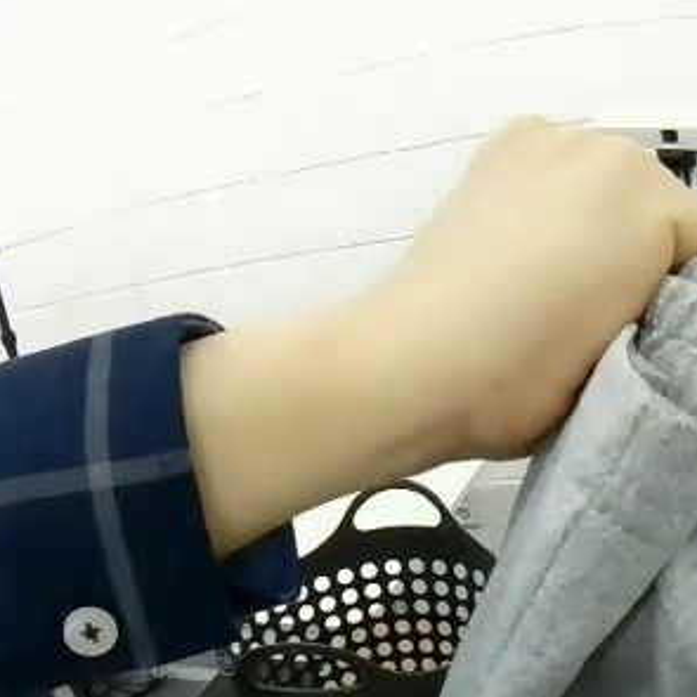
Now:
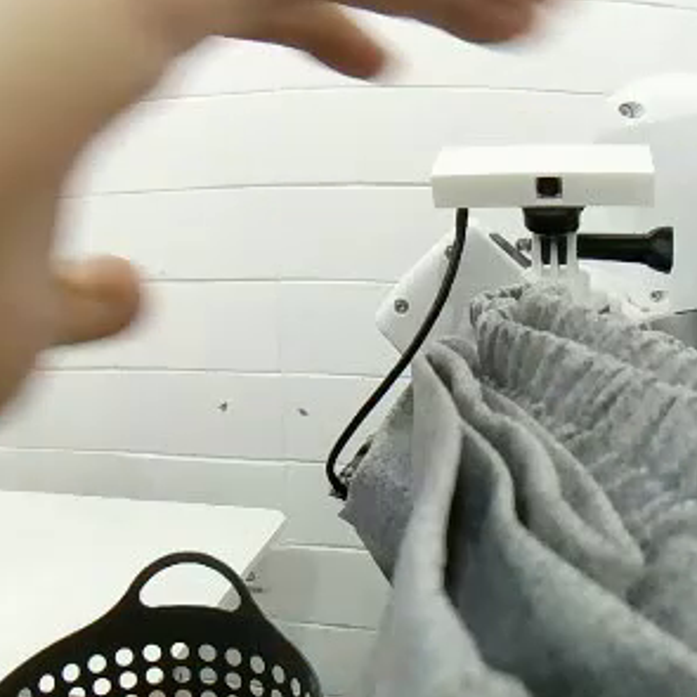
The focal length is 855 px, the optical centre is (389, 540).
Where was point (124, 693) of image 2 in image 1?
[347, 608]
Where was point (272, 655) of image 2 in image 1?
[473, 561]
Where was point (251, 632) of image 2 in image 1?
[453, 544]
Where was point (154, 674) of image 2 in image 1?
[372, 589]
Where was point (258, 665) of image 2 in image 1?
[461, 571]
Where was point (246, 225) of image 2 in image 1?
[418, 187]
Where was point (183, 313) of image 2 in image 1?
[371, 275]
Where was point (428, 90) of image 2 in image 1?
[566, 37]
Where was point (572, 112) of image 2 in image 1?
out of view
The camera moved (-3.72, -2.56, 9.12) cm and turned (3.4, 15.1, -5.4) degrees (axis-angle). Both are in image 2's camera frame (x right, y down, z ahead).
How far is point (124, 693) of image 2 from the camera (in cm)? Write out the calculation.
Match in image 1: (347, 608)
Lens distortion: too large to triangulate
Depth by eye ~ 63.5 cm
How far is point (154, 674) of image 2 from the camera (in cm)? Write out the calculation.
Match in image 1: (372, 589)
Lens distortion: too large to triangulate
Depth by eye ~ 65.7 cm
